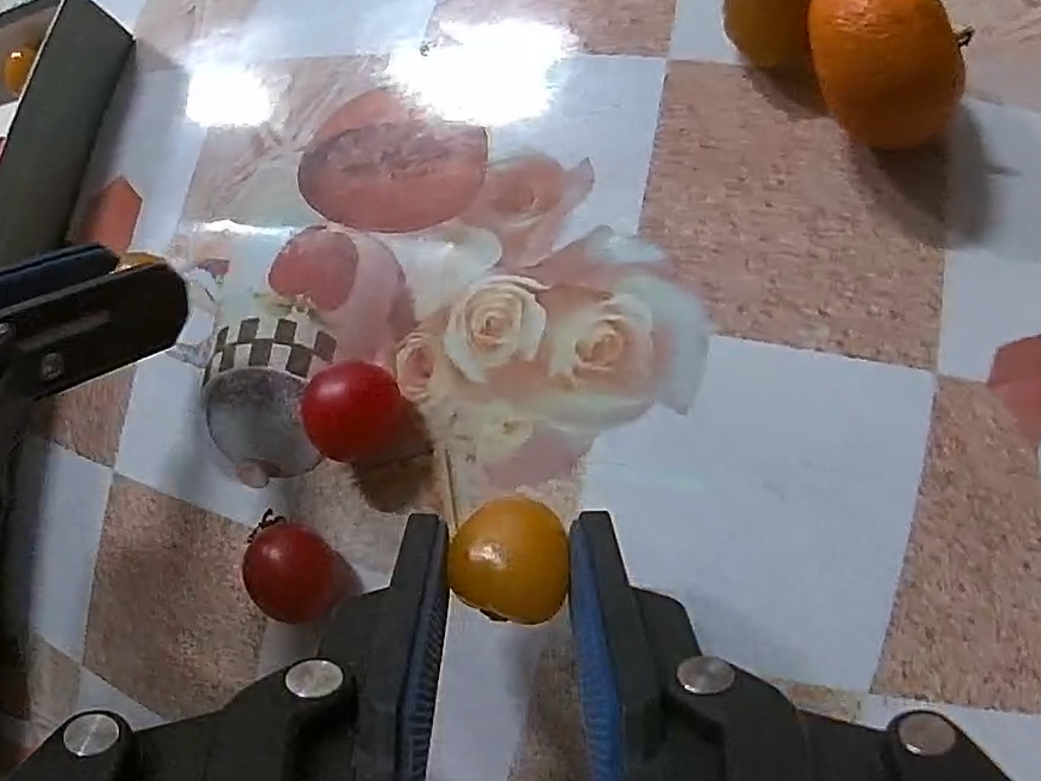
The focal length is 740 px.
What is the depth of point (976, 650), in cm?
11.3
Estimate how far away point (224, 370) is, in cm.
18.2
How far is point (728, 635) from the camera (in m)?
0.13
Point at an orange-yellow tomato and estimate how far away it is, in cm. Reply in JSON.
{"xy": [509, 562], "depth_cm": 11.0}
